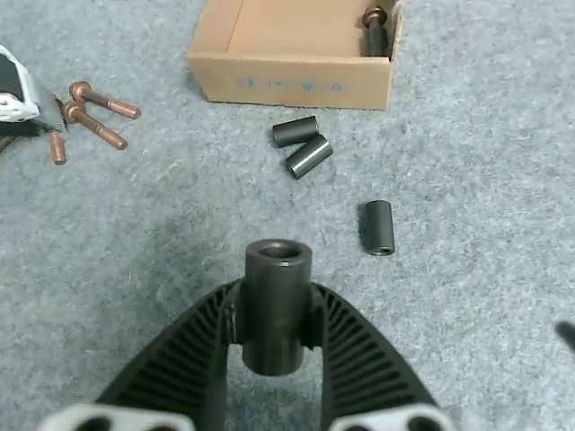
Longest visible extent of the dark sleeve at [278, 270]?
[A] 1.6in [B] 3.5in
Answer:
[A]
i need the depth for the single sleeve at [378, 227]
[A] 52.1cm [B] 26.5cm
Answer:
[B]
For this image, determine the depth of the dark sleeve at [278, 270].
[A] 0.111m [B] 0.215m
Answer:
[A]
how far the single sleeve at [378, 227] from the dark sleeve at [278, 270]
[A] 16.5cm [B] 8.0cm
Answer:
[A]
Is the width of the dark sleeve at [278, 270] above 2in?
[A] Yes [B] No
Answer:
[B]
